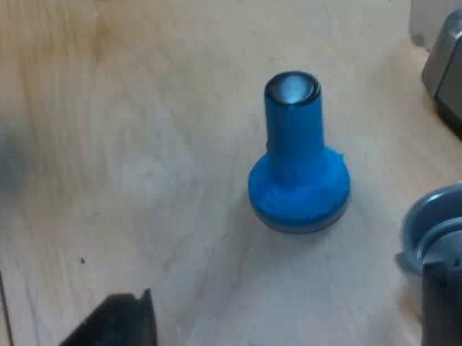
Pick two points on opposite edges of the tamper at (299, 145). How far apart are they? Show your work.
Actual size ~ 7.7 cm
Edges: (299, 71), (299, 232)
Apparent size = 232 - 71 = 161 px
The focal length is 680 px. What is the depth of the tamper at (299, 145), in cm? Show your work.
Distance = focal length * actual size / apparent size = 680 * 7.7 / 161 = 32.5 cm
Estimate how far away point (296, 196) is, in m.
0.319
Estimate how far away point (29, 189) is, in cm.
36.0
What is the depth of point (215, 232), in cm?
33.1
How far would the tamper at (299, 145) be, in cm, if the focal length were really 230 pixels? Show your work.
Distance = focal length * actual size / apparent size = 230 * 7.7 / 161 = 11.0 cm
